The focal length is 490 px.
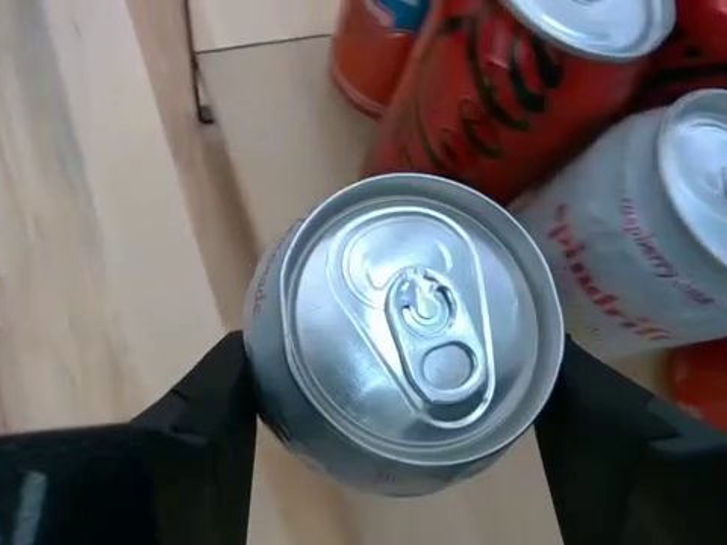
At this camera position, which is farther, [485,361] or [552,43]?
[552,43]

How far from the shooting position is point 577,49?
11.6 cm

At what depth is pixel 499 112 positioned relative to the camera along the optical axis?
5.29 inches

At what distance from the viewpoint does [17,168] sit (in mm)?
243

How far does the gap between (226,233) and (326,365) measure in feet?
0.627

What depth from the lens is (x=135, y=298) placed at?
0.775ft

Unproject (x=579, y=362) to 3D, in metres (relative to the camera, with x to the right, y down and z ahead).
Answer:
(0.039, 0.016, 0.090)

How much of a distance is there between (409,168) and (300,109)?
0.288 ft

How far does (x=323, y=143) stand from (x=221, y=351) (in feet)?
0.528

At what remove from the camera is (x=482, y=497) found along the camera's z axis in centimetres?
20.1

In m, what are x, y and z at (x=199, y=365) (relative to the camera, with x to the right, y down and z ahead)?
(-0.029, 0.016, 0.084)

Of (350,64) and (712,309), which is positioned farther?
(350,64)

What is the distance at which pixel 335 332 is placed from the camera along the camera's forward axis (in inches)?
3.27

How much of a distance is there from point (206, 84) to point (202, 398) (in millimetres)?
201

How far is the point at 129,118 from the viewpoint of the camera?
0.870ft

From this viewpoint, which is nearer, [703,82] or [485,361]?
[485,361]

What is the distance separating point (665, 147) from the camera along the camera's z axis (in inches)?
4.57

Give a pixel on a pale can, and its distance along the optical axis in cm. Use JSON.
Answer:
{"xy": [402, 333], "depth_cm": 8.3}
